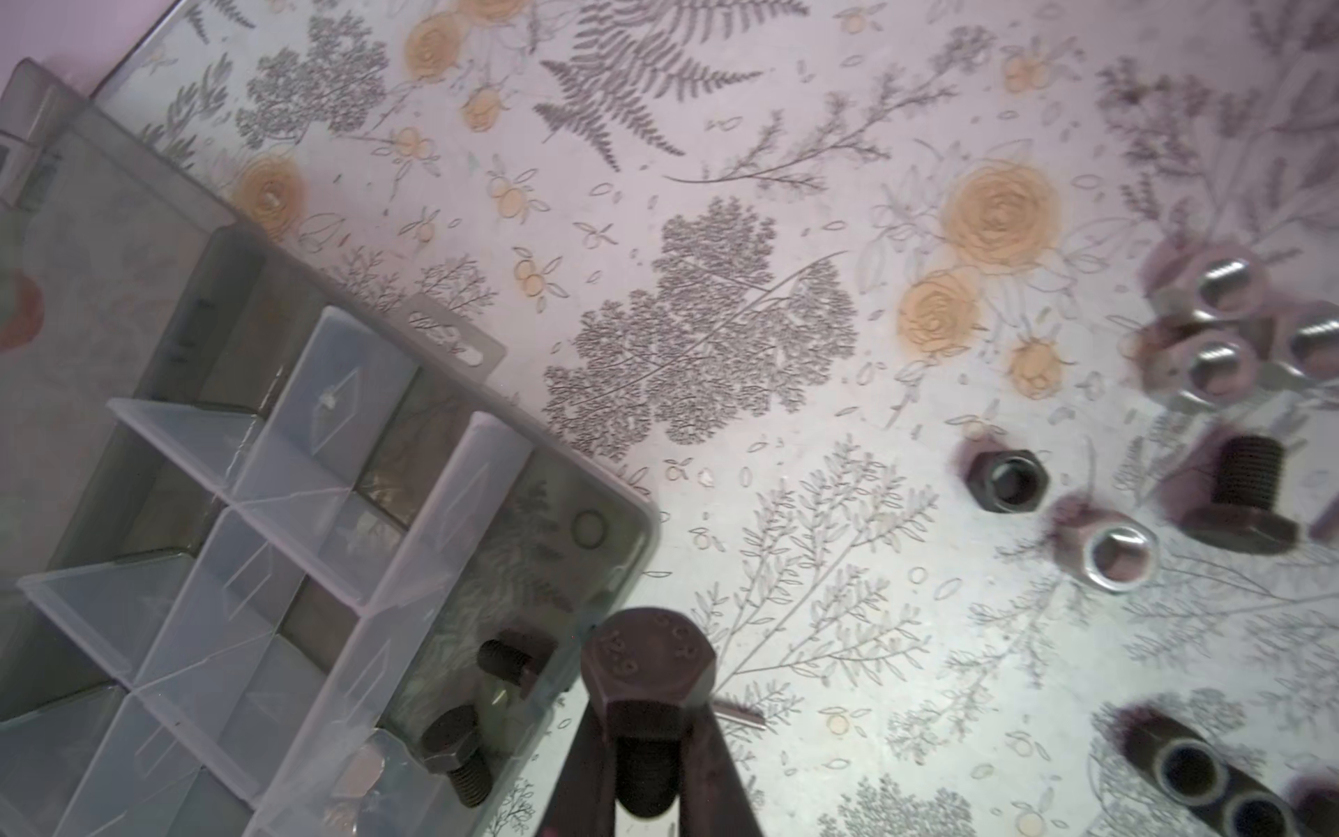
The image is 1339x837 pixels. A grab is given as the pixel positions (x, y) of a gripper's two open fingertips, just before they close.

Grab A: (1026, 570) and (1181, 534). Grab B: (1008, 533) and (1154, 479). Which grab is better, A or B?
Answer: A

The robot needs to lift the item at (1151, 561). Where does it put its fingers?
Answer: [[1080, 621], [1117, 480]]

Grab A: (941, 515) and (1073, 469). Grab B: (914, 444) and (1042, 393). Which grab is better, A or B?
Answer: A

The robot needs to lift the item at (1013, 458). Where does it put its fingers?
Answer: [[994, 546], [1006, 416]]

